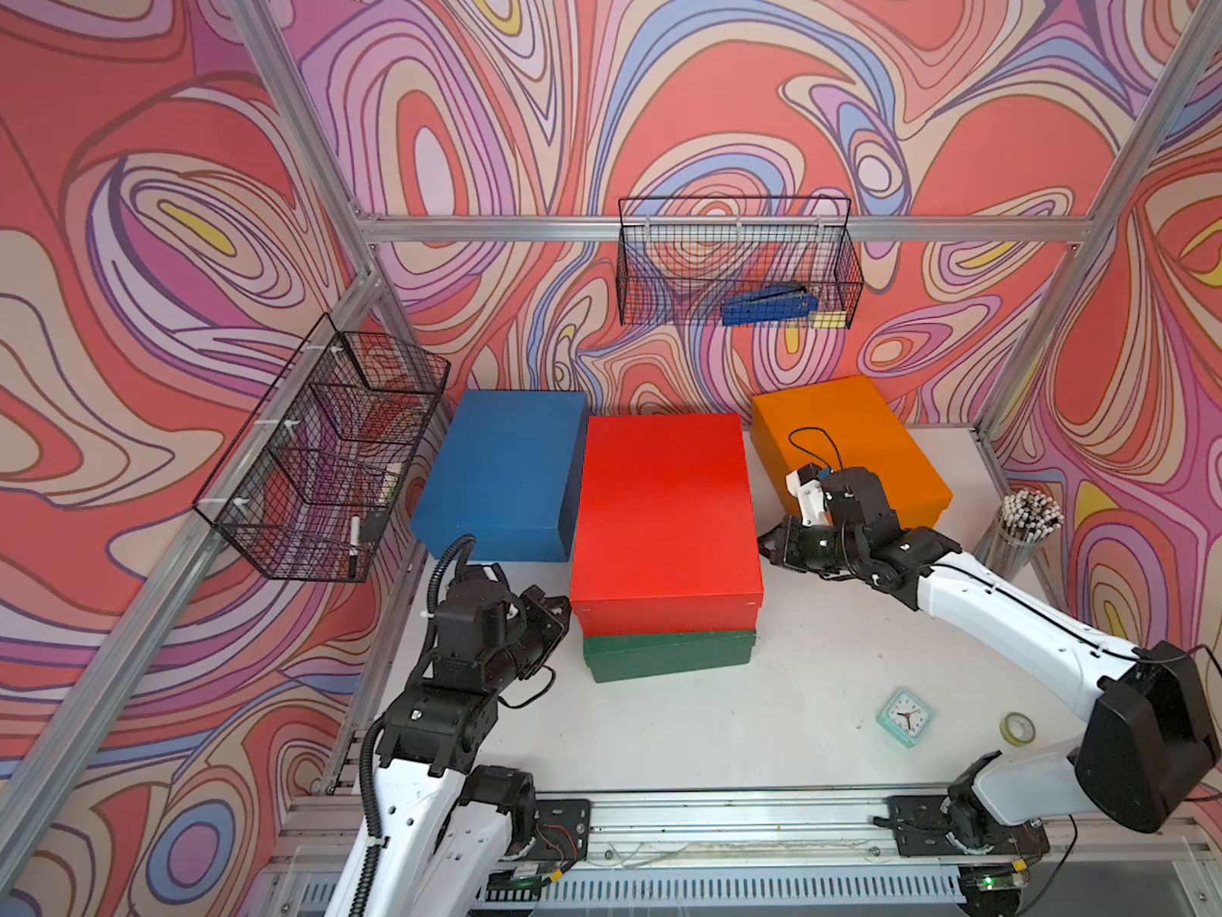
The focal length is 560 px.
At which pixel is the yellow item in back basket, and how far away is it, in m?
(822, 319), 0.857 m
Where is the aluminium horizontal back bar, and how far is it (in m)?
(1061, 231), 0.917 m
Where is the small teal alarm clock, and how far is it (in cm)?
(902, 716), 82.4 cm
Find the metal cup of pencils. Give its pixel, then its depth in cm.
(1026, 517), 85.5 cm
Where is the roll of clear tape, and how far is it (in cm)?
(1018, 729), 83.6 cm
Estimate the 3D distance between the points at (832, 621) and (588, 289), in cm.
72.7
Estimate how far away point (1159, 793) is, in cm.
42.4
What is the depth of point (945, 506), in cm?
98.4
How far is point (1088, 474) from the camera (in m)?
0.94
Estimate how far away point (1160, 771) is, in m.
0.42
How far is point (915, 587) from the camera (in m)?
0.58
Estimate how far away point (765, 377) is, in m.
1.17
